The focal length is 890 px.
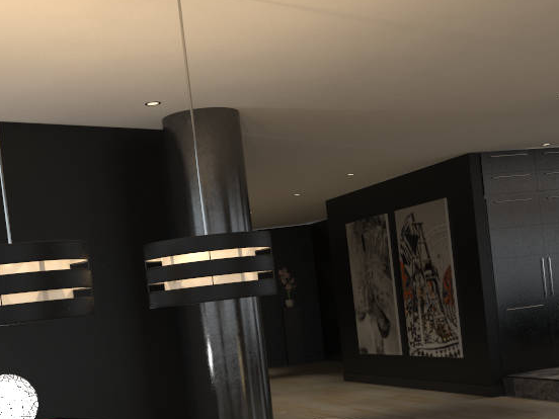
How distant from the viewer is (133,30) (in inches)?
172

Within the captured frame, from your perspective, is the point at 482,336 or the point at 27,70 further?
the point at 482,336

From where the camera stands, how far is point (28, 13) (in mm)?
3942

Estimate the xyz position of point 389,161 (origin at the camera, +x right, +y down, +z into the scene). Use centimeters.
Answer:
(121, -51, 1012)

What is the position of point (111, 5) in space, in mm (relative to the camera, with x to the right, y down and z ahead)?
(-727, -873, 3982)

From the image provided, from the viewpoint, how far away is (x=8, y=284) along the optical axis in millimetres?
2841

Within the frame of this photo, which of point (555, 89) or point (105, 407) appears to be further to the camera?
point (555, 89)

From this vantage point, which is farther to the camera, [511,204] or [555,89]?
[511,204]

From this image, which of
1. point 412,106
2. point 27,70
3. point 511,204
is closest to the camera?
point 27,70

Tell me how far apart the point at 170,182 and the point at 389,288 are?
6.12 metres

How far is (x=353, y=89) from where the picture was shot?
6261mm

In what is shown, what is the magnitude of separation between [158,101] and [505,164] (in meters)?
5.56

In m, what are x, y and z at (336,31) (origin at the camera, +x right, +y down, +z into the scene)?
(0.29, -0.91, 4.84)

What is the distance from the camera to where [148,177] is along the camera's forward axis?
660 cm

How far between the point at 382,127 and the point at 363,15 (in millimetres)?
3293

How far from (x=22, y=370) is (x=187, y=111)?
6.80ft

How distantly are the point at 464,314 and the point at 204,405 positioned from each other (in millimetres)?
5048

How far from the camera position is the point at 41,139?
6.02m

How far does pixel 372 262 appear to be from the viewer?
1230cm

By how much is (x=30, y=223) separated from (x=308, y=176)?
5.13m

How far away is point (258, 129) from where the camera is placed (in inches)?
285

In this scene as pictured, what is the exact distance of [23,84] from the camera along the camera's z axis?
5046 mm

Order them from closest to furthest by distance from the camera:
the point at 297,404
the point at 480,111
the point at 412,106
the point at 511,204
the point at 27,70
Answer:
the point at 27,70
the point at 412,106
the point at 480,111
the point at 511,204
the point at 297,404
